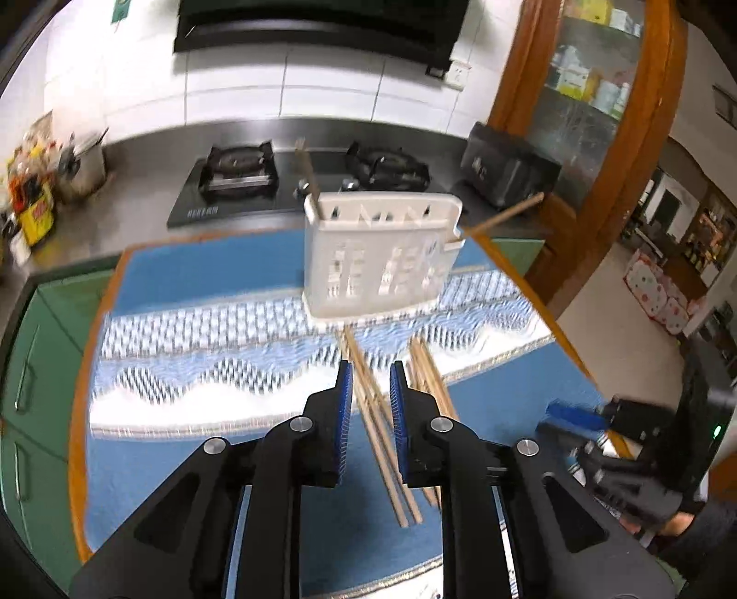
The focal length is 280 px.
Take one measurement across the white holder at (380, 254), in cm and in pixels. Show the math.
Real size ~ 15.7 cm
Edges: (384, 192), (384, 315)
Size in pixels = 315 - 192 = 123 px
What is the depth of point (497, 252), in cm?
58.0
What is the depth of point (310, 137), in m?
0.838
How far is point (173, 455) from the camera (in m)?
0.194
